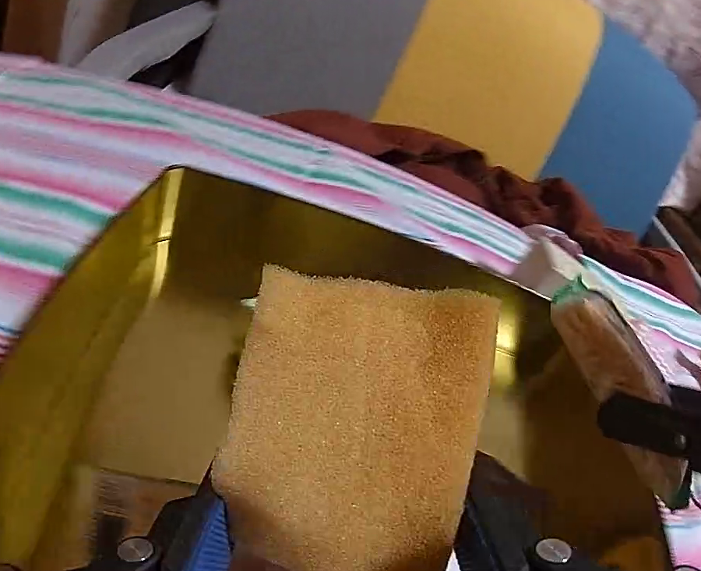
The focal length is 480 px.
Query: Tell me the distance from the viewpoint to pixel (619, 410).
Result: 15.8 centimeters or so.
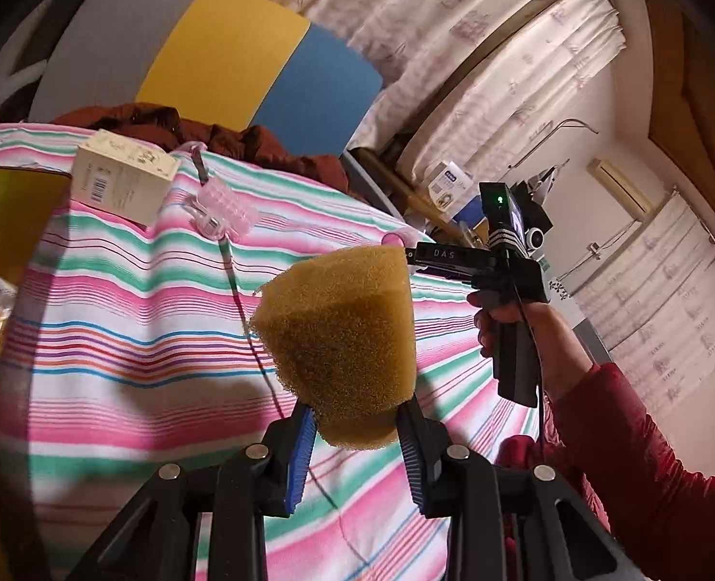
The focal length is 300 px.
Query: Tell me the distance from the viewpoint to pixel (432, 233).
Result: 144.3 centimeters or so.
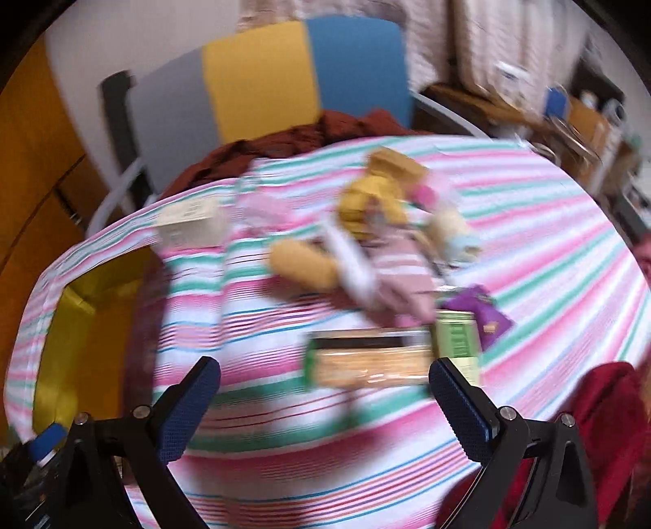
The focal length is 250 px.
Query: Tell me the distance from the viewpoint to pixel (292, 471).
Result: 15.6 centimeters or so.
